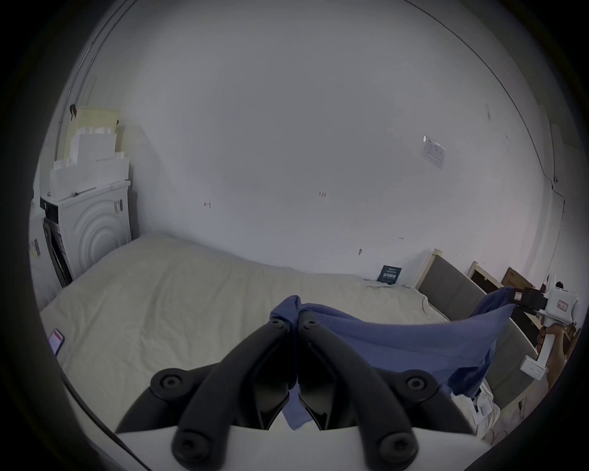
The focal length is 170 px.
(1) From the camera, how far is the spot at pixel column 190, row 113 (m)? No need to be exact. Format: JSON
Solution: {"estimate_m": 0.73}
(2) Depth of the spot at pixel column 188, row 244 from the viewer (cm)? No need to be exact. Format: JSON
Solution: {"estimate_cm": 95}
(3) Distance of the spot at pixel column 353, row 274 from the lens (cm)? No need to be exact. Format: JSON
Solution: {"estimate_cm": 111}
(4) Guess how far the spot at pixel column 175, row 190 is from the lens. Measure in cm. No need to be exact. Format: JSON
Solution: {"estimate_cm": 90}
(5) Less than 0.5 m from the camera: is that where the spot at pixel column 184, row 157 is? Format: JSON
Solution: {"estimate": false}
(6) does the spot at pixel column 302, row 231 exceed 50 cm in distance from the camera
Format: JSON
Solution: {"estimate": true}
